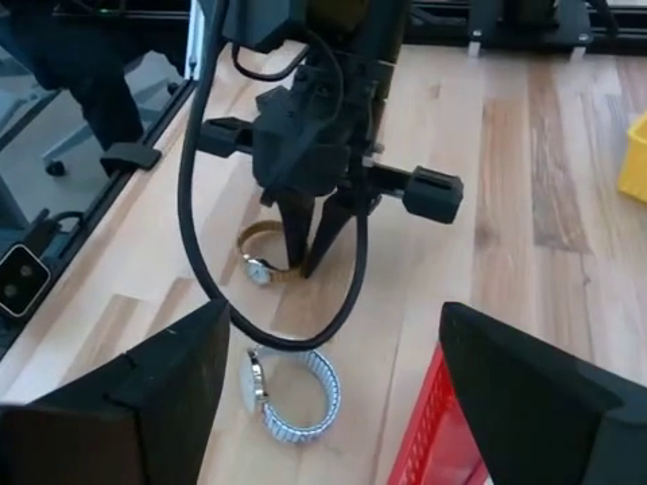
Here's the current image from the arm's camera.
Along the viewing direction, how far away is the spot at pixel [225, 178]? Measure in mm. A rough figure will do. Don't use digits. Four hundred seven millimetres.
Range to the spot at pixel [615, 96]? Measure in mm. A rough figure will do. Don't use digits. Four hundred fifty-four millimetres.
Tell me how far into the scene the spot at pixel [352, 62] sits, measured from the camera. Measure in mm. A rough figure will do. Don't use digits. Two hundred forty-six millimetres.
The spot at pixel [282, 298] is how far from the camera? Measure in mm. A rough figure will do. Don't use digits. Three hundred twenty-five millimetres.
